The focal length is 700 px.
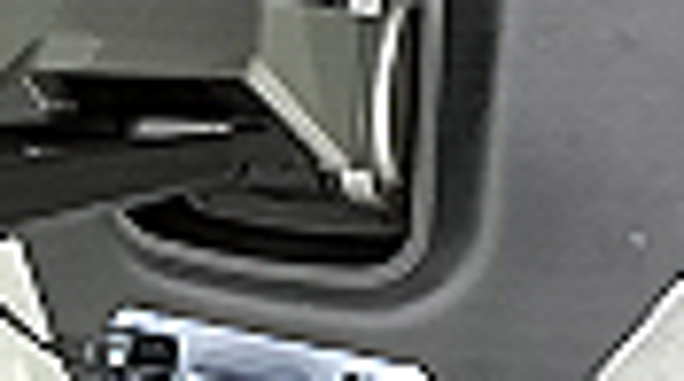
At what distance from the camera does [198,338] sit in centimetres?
45.5

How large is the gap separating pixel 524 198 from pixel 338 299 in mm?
120

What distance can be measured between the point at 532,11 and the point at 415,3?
6.7cm

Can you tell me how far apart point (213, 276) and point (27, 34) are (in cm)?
31.7

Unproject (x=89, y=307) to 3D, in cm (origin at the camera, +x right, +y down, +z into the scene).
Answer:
(-18.0, 8.3, 49.6)

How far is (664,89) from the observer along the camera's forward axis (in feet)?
1.18

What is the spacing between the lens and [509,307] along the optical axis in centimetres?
38.1

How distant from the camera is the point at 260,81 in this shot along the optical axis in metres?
0.27

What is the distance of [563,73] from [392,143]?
10.4cm

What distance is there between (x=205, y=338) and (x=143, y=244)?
2.82 inches

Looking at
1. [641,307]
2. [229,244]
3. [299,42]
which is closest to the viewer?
[299,42]

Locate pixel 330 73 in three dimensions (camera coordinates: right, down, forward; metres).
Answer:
(-0.005, -0.050, 0.299)

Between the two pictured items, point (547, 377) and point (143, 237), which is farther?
point (143, 237)

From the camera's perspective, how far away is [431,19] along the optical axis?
0.35m

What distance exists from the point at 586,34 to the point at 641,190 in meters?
0.08

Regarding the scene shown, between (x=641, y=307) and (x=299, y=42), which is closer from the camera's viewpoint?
(x=299, y=42)

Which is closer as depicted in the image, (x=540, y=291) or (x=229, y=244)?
(x=540, y=291)

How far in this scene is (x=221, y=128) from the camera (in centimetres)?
30.0

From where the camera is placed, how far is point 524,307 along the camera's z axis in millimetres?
379

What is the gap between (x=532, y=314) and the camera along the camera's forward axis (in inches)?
14.88

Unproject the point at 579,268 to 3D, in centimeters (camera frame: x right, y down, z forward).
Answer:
(12.0, 3.9, 37.1)

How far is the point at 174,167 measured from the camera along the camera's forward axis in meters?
0.24

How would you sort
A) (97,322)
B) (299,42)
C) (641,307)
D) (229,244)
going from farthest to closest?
1. (97,322)
2. (229,244)
3. (641,307)
4. (299,42)
